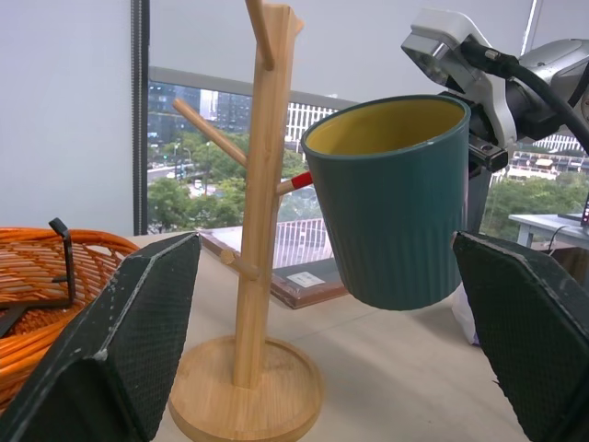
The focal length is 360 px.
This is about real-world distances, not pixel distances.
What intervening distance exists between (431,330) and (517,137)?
0.249m

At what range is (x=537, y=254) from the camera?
74 mm

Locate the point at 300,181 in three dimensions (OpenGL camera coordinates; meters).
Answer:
(0.004, 0.026, -0.233)

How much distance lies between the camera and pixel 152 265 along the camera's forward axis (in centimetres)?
7.1

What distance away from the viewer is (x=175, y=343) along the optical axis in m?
0.081

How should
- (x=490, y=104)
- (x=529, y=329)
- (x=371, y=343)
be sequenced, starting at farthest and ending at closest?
(x=371, y=343)
(x=490, y=104)
(x=529, y=329)

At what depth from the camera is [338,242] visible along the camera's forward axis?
0.225m

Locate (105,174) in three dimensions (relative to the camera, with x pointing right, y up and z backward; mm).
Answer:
(-375, 95, -713)

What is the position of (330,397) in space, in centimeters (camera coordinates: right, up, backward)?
(3.0, -14.7, -30.2)

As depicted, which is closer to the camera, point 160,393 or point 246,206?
point 160,393

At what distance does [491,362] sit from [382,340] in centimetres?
33.8

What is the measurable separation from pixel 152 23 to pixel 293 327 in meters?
0.640

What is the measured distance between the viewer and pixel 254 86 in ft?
0.712

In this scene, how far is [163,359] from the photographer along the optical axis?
0.242ft

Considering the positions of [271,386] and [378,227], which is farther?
[271,386]

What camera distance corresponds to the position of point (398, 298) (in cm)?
21.3

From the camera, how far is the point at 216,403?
0.254 metres

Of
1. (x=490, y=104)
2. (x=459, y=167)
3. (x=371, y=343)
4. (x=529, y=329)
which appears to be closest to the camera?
(x=529, y=329)

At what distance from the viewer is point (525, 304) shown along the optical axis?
69 millimetres

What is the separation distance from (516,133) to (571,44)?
0.089 metres

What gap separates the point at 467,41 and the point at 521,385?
0.687ft

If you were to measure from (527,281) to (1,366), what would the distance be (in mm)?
236
